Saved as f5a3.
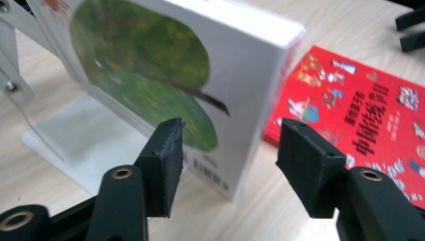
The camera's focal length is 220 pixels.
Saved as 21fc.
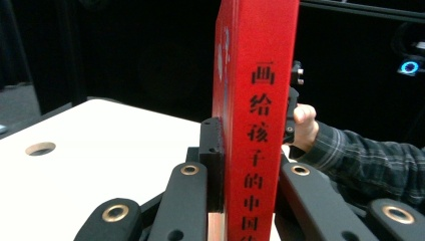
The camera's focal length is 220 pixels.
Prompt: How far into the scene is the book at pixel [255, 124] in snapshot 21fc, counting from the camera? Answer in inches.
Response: Approx. 2.2 in.

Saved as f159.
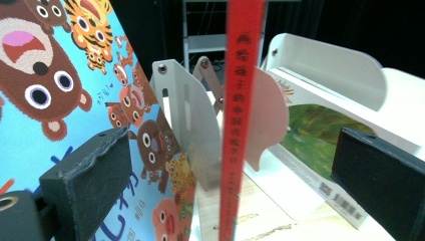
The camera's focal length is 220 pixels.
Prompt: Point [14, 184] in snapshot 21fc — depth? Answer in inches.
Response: Approx. 13.3 in.

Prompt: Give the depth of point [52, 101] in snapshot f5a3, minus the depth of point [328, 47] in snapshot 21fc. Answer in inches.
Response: -33.1 in.

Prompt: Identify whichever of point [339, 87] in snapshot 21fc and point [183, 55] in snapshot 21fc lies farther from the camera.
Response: Point [183, 55] in snapshot 21fc.

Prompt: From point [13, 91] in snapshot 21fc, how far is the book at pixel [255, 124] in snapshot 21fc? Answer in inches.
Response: Approx. 89.7 in.

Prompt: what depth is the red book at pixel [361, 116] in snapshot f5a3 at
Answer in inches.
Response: Approx. 8.3 in.

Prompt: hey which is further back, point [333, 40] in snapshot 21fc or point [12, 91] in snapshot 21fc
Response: Point [12, 91] in snapshot 21fc.

